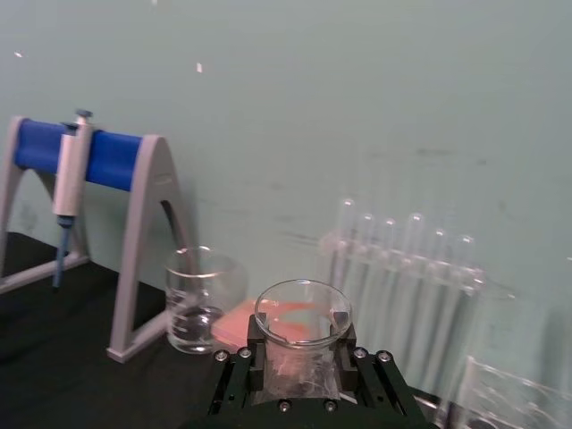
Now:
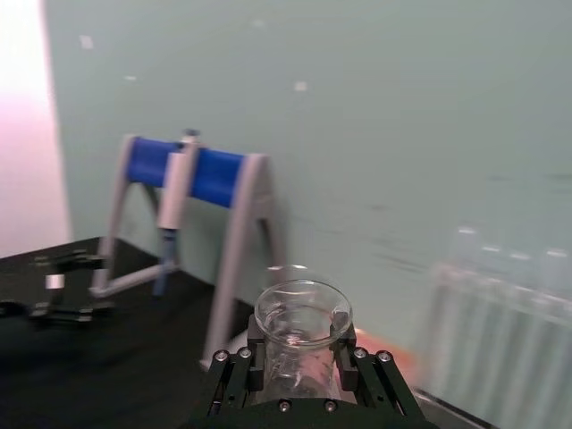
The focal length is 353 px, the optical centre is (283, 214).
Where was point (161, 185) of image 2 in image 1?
[55, 170]
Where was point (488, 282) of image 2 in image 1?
[367, 247]
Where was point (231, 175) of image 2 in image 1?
[130, 158]
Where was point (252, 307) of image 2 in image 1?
[164, 291]
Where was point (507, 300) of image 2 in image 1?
[384, 262]
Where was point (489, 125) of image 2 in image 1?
[363, 107]
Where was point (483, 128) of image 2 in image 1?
[359, 110]
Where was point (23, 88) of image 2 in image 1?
out of view
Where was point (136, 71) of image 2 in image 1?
[21, 47]
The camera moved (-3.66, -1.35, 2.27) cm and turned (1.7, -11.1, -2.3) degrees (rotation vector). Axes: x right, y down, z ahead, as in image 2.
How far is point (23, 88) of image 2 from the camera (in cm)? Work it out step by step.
Same point in image 1: out of view, so can't triangulate
Depth by eye ≈ 89.6 cm
